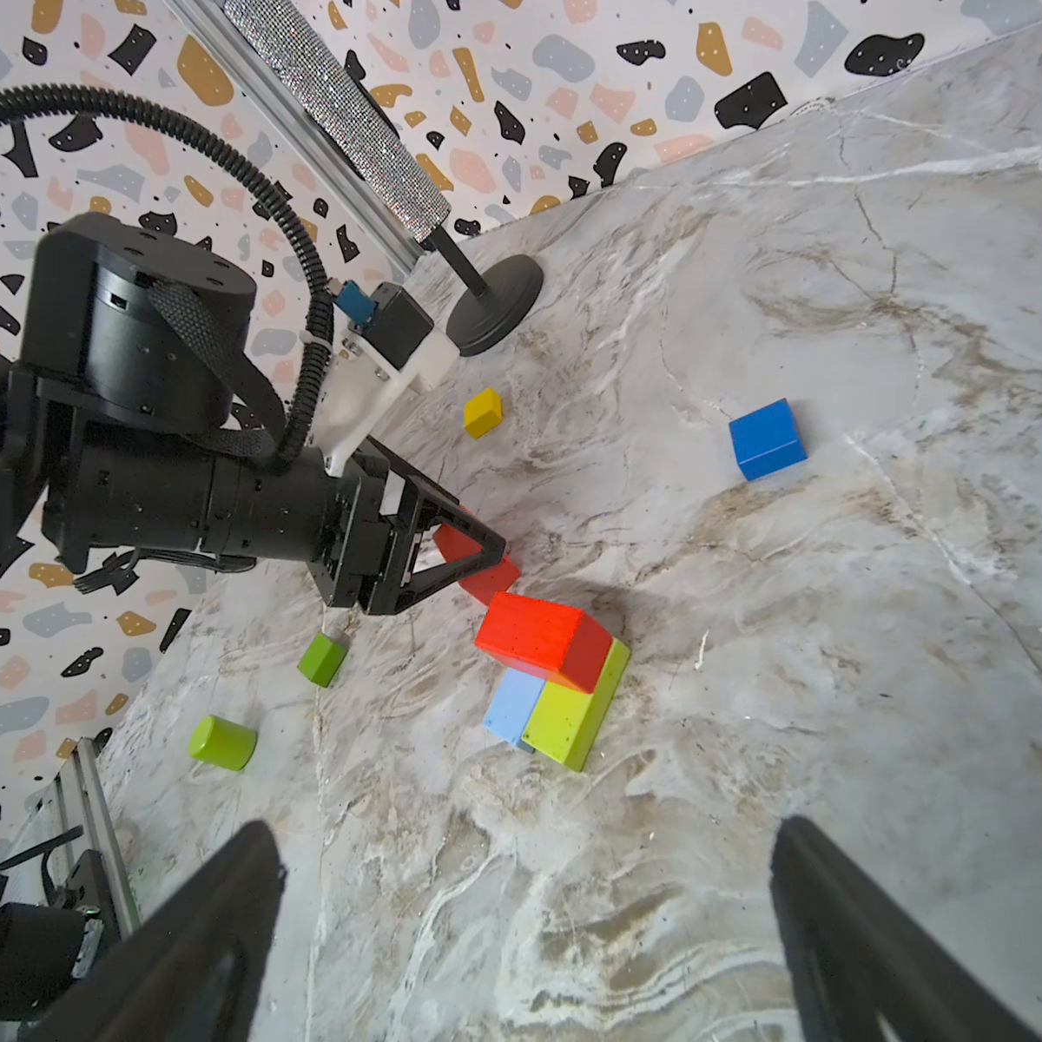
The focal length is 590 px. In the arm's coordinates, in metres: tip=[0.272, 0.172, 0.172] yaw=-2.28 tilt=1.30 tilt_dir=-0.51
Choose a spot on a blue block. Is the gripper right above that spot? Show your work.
Blue block: pixel (768, 446)
Going straight down, the gripper lands at: (808, 977)
Offset right in the picture ≈ 0.051 m (as if seen from straight overhead; perspective puts the point's pixel left of the landing spot)
Offset up in the picture ≈ 0.190 m
Picture right, in the arm's axes = (cos(yaw), sin(yaw)) = (cos(-2.28), sin(-2.28)) = (-0.651, -0.759)
Picture up, in the arm's axes = (-sin(yaw), cos(yaw)) = (0.759, -0.651)
Move = offset right × picture right + offset up × picture up = 0.051 × (-0.651, -0.759) + 0.190 × (0.759, -0.651) = (0.111, -0.162) m
Target = tip + move = (0.272, 0.172) + (0.111, -0.162) = (0.383, 0.010) m
Length of the move = √(0.111² + (-0.162)²) = 0.196 m
Lined up (within 0.02 m)? 0.196 ≥ 0.02, so no
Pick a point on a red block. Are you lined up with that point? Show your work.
Red block: pixel (542, 638)
Going straight down, the gripper lands at: (808, 977)
Offset right in the picture ≈ -0.067 m
Offset up in the picture ≈ 0.119 m
Picture right, in the arm's axes = (cos(yaw), sin(yaw)) = (cos(-2.28), sin(-2.28)) = (-0.651, -0.759)
Picture up, in the arm's axes = (-sin(yaw), cos(yaw)) = (0.759, -0.651)
Move = offset right × picture right + offset up × picture up = -0.067 × (-0.651, -0.759) + 0.119 × (0.759, -0.651) = (0.134, -0.027) m
Target = tip + move = (0.272, 0.172) + (0.134, -0.027) = (0.406, 0.145) m
Length of the move = √(0.134² + (-0.027)²) = 0.137 m
Lined up (within 0.02 m)? 0.137 ≥ 0.02, so no
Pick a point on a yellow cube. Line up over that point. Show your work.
Yellow cube: pixel (565, 722)
Going straight down, the gripper lands at: (808, 977)
Offset right in the picture ≈ -0.076 m
Offset up in the picture ≈ 0.096 m
Picture right, in the arm's axes = (cos(yaw), sin(yaw)) = (cos(-2.28), sin(-2.28)) = (-0.651, -0.759)
Picture up, in the arm's axes = (-sin(yaw), cos(yaw)) = (0.759, -0.651)
Move = offset right × picture right + offset up × picture up = -0.076 × (-0.651, -0.759) + 0.096 × (0.759, -0.651) = (0.122, -0.005) m
Target = tip + move = (0.272, 0.172) + (0.122, -0.005) = (0.394, 0.167) m
Length of the move = √(0.122² + (-0.005)²) = 0.122 m
Lined up to begin with (within 0.02 m)? 0.122 ≥ 0.02, so no
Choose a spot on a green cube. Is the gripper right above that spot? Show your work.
Green cube: pixel (322, 660)
Going straight down, the gripper lands at: (808, 977)
Offset right in the picture ≈ -0.282 m
Offset up in the picture ≈ 0.200 m
Picture right, in the arm's axes = (cos(yaw), sin(yaw)) = (cos(-2.28), sin(-2.28)) = (-0.651, -0.759)
Picture up, in the arm's axes = (-sin(yaw), cos(yaw)) = (0.759, -0.651)
Move = offset right × picture right + offset up × picture up = -0.282 × (-0.651, -0.759) + 0.200 × (0.759, -0.651) = (0.335, 0.084) m
Target = tip + move = (0.272, 0.172) + (0.335, 0.084) = (0.607, 0.256) m
Length of the move = √(0.335² + 0.084²) = 0.345 m
Lined up (within 0.02 m)? 0.345 ≥ 0.02, so no
